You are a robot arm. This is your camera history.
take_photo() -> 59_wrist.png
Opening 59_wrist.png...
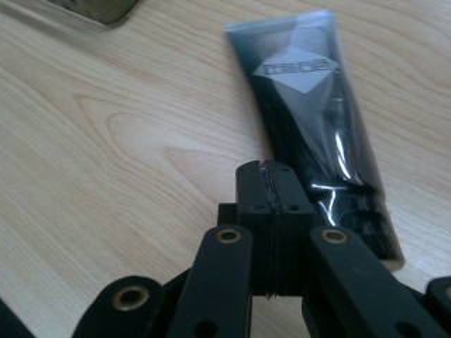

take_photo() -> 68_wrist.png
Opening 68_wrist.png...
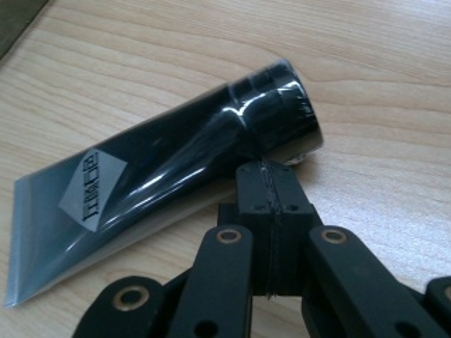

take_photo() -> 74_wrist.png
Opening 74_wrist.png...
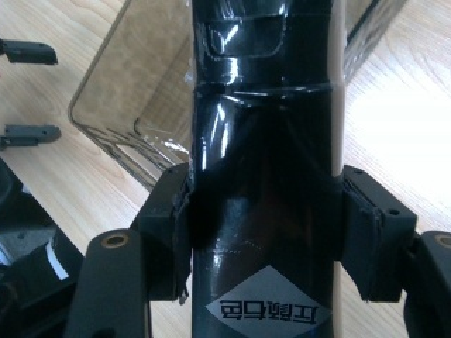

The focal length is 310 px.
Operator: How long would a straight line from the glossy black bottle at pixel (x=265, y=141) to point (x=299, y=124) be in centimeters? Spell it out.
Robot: one centimetre
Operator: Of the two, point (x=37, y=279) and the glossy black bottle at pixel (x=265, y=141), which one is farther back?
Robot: point (x=37, y=279)
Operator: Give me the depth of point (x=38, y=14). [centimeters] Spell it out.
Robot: thirty-seven centimetres
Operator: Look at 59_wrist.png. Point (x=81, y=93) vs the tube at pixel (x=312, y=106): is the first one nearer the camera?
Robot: no
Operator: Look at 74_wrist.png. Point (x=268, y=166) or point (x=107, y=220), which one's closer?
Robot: point (x=268, y=166)
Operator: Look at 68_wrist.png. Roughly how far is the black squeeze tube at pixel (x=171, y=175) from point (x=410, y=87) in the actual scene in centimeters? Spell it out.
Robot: eleven centimetres
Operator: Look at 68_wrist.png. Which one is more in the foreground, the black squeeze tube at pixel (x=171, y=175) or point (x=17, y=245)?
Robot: the black squeeze tube at pixel (x=171, y=175)
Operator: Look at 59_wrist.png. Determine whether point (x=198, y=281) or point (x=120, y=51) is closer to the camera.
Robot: point (x=198, y=281)
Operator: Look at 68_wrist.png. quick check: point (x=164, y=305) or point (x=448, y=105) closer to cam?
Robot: point (x=164, y=305)
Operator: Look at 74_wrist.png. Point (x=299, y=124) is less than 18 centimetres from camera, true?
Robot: yes
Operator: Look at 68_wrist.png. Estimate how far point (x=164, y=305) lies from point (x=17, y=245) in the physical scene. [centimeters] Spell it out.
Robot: eleven centimetres
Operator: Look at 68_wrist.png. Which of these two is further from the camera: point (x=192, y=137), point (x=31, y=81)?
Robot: point (x=31, y=81)
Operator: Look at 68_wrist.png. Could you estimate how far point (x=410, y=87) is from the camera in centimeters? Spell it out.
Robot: thirteen centimetres
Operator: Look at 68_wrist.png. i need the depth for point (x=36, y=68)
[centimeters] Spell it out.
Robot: nineteen centimetres
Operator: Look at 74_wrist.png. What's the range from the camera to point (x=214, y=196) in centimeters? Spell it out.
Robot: eight centimetres
